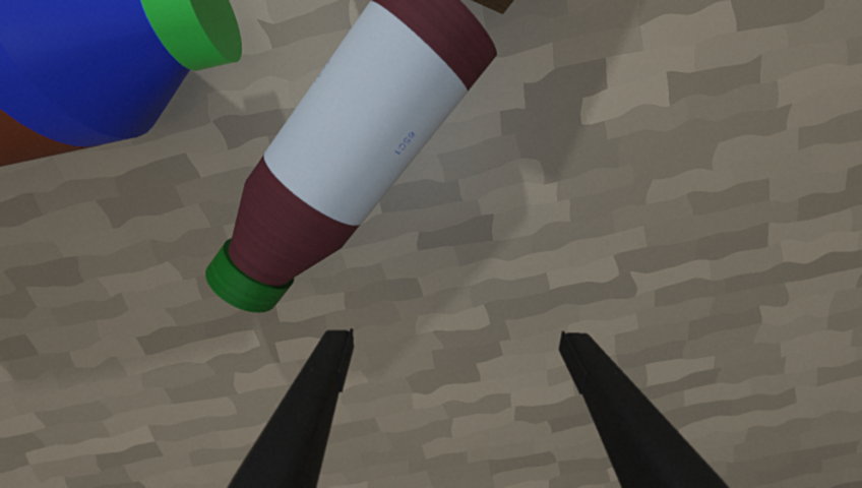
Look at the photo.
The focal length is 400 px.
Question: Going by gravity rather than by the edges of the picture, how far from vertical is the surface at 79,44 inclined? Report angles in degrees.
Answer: 52

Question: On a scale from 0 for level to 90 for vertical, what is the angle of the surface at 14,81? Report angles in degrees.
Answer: 27

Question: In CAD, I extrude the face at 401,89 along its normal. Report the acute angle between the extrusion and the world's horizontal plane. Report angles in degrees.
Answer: 78

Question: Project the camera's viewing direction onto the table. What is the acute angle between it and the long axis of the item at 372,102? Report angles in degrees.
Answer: 43

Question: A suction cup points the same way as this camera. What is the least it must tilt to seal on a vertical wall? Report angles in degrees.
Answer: 72

